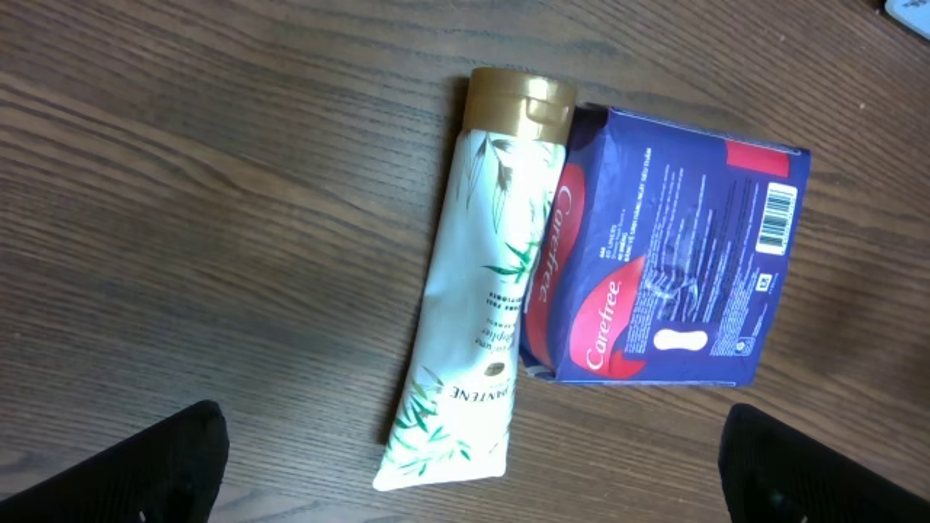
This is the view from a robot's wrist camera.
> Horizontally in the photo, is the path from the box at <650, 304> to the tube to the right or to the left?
Left.
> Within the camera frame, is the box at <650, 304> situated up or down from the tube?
Up.
